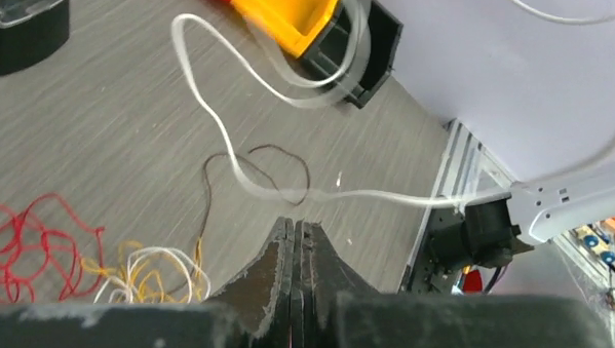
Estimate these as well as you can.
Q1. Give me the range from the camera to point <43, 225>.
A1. 39.0 centimeters

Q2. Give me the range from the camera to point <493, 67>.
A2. 78.4 centimeters

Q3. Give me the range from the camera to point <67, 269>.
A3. 38.6 centimeters

